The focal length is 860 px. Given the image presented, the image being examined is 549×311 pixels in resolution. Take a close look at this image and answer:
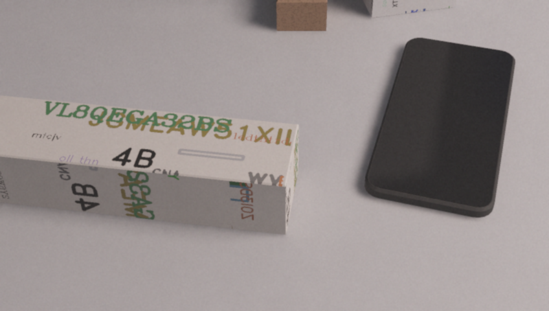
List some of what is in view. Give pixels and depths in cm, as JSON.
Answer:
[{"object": "phone", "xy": [443, 128], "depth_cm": 52.2}]

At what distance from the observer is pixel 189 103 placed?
0.56 meters

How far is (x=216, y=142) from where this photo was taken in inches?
18.47

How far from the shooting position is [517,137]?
20.80 inches

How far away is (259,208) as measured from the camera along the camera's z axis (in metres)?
0.46

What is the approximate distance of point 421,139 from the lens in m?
0.52

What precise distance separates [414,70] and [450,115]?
48mm

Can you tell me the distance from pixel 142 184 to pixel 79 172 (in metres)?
0.04

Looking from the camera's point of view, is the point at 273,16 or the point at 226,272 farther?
the point at 273,16

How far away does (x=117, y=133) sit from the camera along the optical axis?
47.6 centimetres

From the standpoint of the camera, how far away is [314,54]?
0.59 metres

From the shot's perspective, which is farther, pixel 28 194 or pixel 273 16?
pixel 273 16

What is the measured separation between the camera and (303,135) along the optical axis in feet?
1.74

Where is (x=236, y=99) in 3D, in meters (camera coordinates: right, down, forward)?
(-0.025, -0.036, 0.557)

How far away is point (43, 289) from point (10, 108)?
112 mm

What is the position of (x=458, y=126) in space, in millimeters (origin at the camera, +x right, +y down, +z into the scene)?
(112, -18, 524)

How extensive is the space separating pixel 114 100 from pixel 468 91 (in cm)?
22.9
